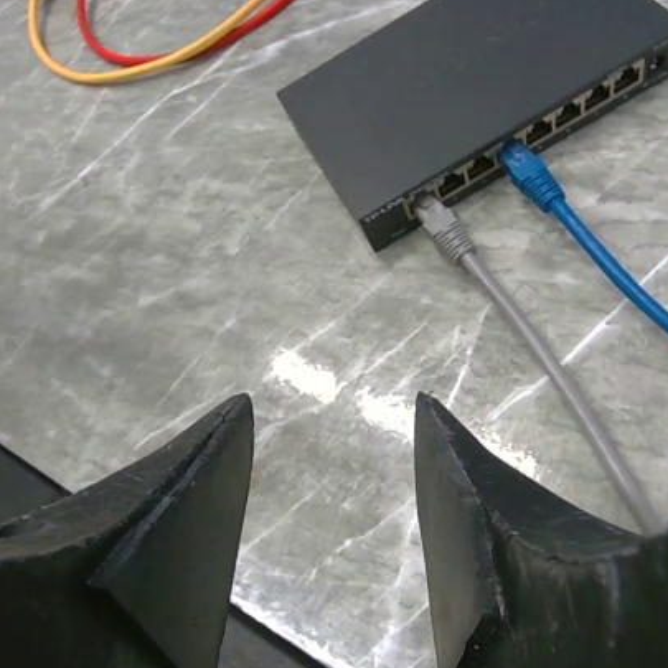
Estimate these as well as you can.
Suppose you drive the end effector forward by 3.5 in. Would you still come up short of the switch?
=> Yes
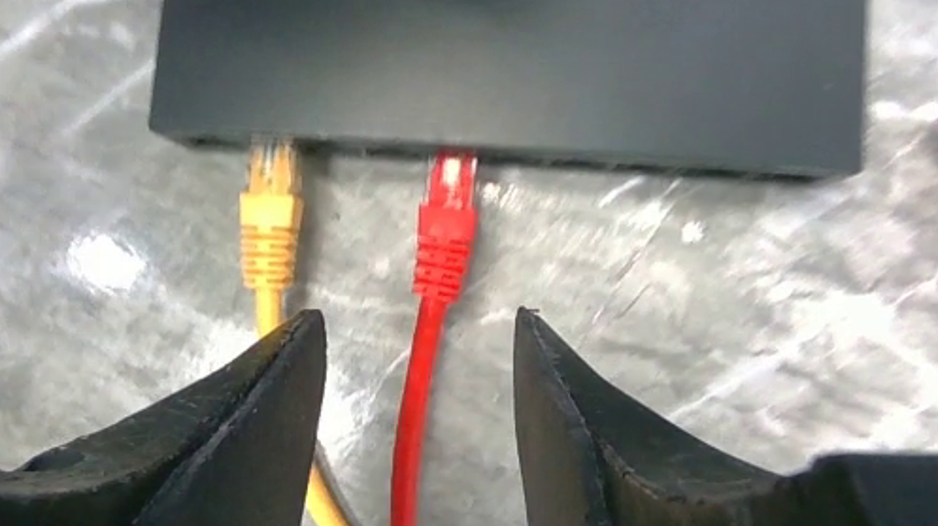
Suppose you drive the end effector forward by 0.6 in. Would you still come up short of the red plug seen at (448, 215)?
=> Yes
